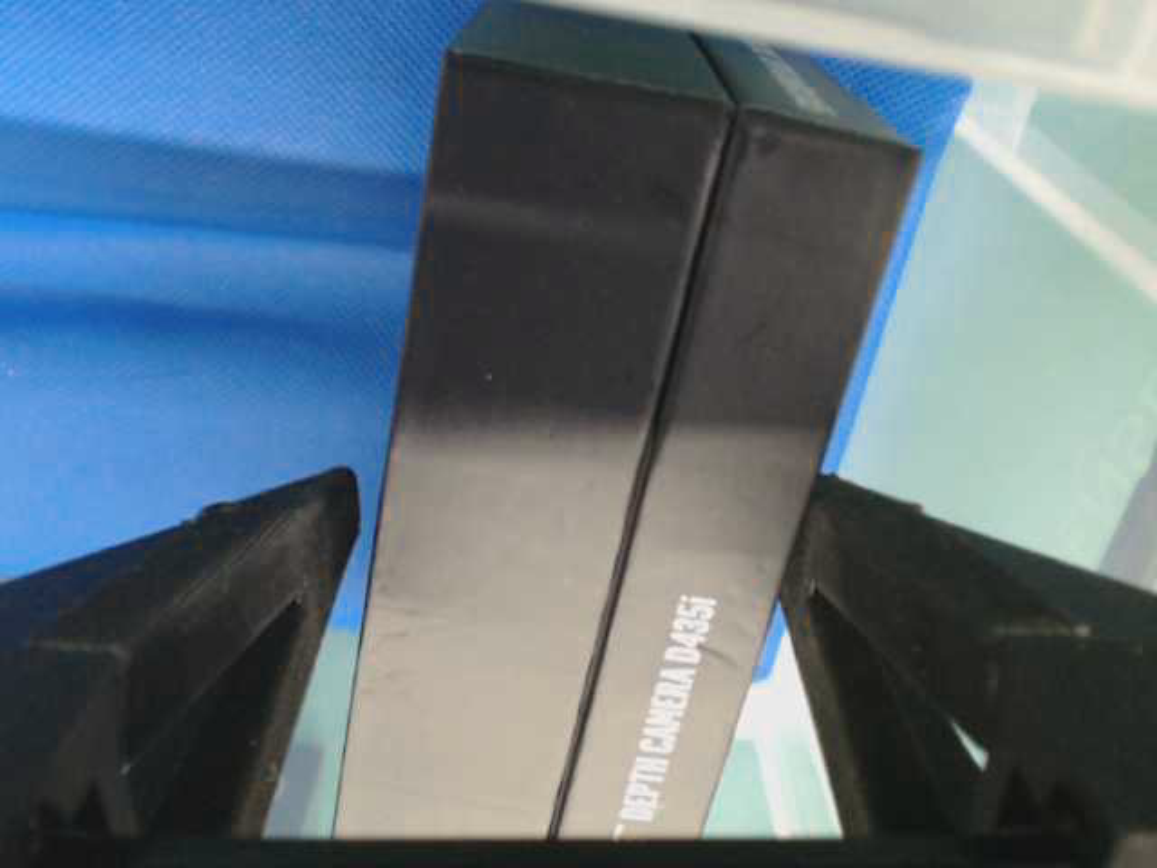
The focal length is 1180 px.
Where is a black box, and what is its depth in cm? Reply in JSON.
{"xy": [581, 136], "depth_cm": 12.2}
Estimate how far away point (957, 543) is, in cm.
11.5
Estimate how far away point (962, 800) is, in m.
0.116
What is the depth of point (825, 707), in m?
0.137
